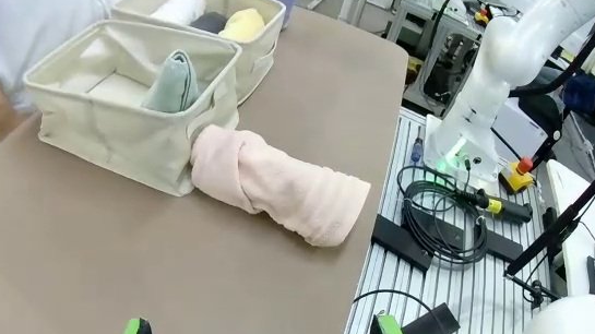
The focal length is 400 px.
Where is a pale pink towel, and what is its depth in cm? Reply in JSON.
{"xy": [275, 182], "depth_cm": 48.8}
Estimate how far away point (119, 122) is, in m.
0.475
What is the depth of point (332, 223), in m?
0.493
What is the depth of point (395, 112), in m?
0.777
